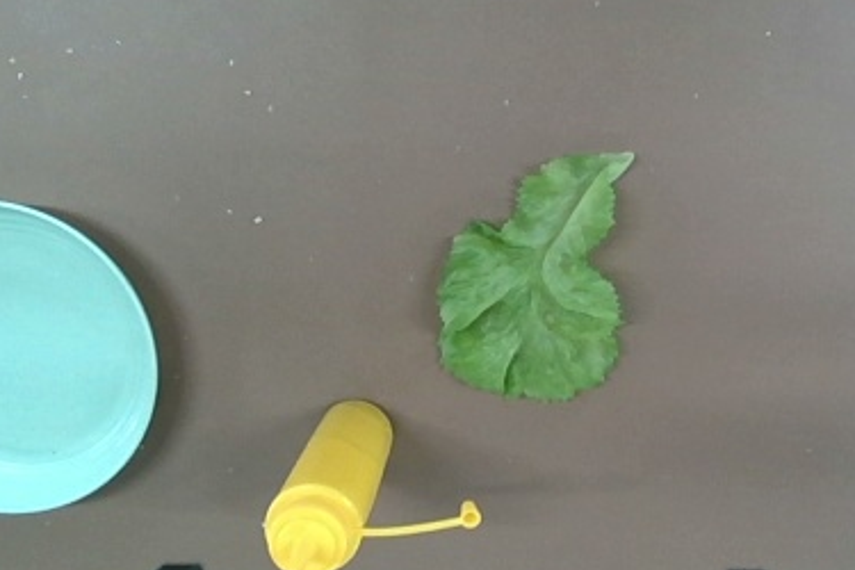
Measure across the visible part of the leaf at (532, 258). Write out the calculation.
Real size ≈ 14.3 cm
Edges: (523, 396), (539, 169)
Apparent size = sqrt((539 - 523)^2 + (396 - 169)^2) = 228 px
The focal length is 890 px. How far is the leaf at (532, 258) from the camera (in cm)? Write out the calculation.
Distance = focal length * real size / apparent size = 890 * 14.3 / 228 = 55.8 cm
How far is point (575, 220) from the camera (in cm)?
53.1
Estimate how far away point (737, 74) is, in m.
0.53
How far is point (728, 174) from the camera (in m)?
0.54
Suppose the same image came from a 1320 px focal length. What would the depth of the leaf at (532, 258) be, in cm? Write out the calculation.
Distance = focal length * real size / apparent size = 1320 * 14.3 / 228 = 82.8 cm
